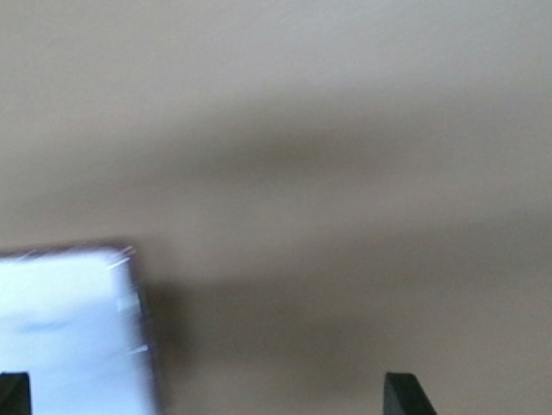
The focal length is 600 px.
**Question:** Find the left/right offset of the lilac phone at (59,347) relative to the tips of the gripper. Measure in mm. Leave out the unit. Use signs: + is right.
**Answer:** -65

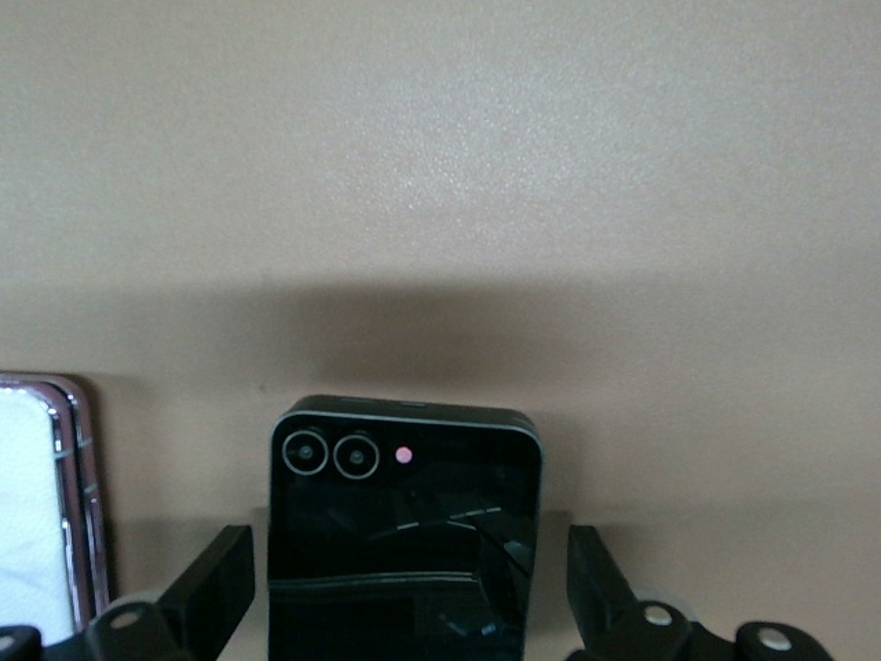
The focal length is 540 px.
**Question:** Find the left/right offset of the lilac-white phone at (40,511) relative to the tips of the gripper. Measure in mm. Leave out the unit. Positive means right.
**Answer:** -96

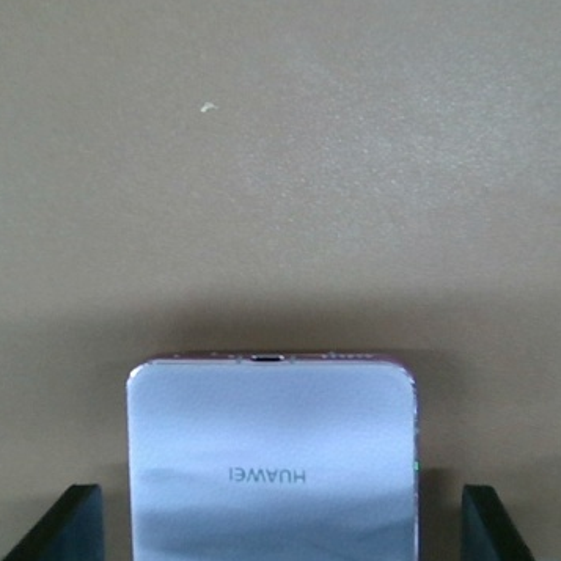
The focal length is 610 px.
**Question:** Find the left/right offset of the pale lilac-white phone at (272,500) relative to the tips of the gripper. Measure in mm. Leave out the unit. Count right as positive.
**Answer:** -2

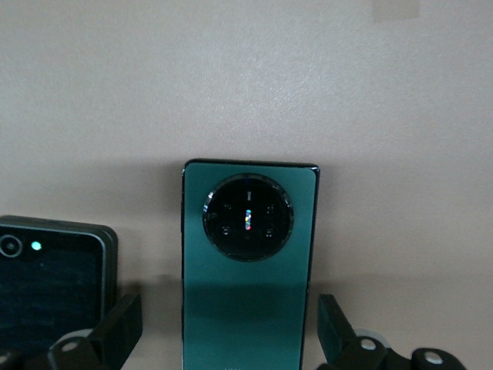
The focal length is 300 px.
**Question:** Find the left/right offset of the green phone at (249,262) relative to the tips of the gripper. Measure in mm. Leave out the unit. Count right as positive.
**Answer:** +10

